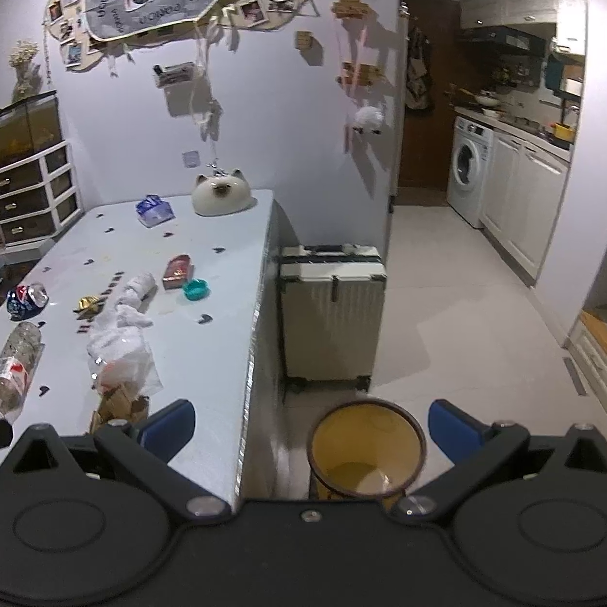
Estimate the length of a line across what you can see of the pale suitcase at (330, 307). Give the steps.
Actual size ≈ 52.7 cm
Edges: (325, 381), (335, 245)
Size in the image = sqrt((335 - 325)^2 + (381 - 245)^2) = 136 px
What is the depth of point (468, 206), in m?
2.680
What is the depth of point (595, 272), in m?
1.324
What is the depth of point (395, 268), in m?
2.173
